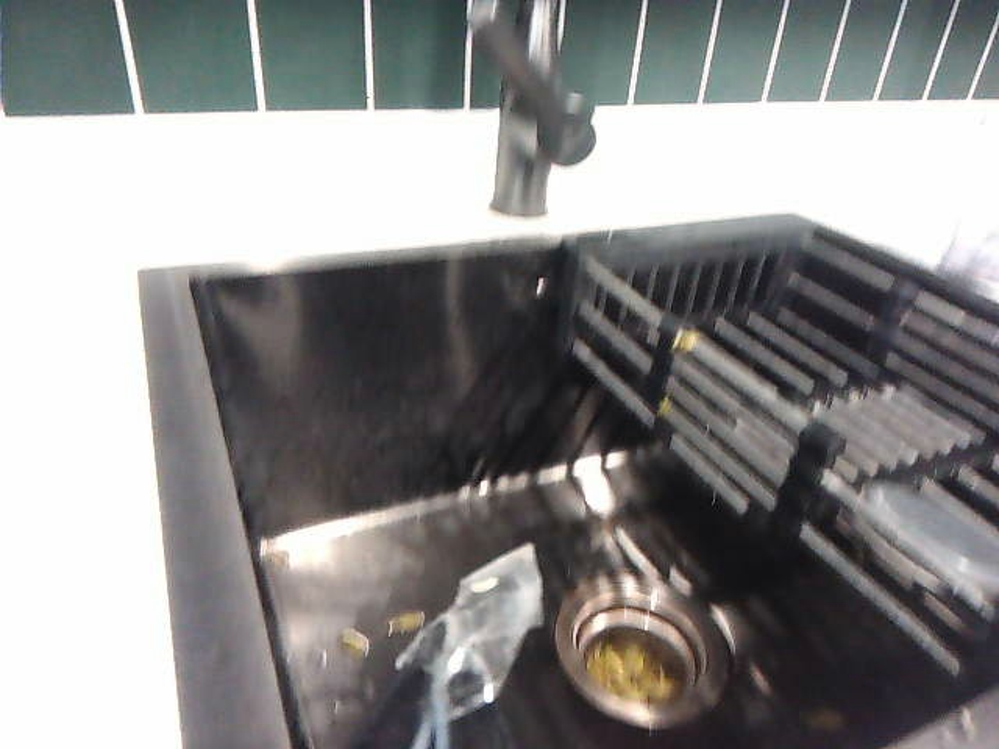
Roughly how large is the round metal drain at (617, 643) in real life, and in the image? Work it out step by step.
Physical size: about 11.1 cm
Opposite edges: (555, 623), (724, 679)
Size in pixels = sqrt((724 - 555)^2 + (679 - 623)^2) = 178 px
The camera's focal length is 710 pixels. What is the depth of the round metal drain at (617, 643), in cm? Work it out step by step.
Depth = focal length * physical size / size in pixels = 710 * 11.1 / 178 = 44.3 cm
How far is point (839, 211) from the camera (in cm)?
60.6
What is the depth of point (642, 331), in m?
0.452
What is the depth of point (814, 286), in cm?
54.3
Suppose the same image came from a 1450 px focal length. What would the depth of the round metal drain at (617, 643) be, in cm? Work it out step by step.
Depth = focal length * physical size / size in pixels = 1450 * 11.1 / 178 = 90.4 cm
